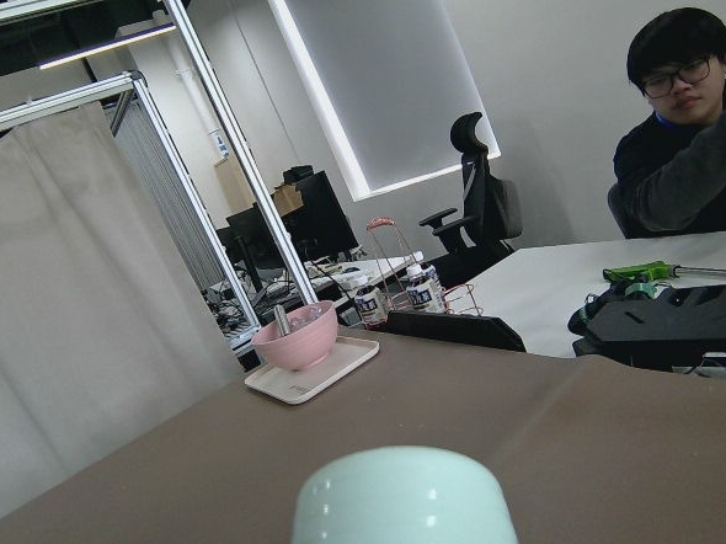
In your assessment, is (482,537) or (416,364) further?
(416,364)

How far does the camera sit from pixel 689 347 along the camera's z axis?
0.669 meters

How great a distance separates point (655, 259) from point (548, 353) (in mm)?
409

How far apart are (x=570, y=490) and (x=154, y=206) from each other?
1662 mm

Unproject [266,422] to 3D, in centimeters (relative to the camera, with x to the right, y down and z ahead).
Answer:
(-17.4, 27.1, 102.0)

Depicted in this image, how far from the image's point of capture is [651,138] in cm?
137.9

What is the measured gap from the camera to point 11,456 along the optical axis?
1.630 metres

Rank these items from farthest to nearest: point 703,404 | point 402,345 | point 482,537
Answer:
point 402,345
point 703,404
point 482,537

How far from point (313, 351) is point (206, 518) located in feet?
1.455

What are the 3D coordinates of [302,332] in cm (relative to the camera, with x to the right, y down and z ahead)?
(-12.2, 12.2, 114.0)

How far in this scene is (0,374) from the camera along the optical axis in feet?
5.353

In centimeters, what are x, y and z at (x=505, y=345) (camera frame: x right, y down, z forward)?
(22.6, 11.7, 90.7)

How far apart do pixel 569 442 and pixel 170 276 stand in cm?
154.4

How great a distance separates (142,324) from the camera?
1.823 meters

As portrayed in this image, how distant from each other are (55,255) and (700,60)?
1.774 meters

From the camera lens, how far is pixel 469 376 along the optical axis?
861 mm

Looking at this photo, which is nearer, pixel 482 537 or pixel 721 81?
pixel 482 537

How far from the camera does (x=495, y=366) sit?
0.857 metres

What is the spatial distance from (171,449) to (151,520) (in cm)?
24.9

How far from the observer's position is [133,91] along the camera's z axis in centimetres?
191.4

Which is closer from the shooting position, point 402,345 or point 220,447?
point 220,447

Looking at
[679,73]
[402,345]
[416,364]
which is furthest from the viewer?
[679,73]

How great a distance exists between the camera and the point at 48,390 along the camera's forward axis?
1.685 metres
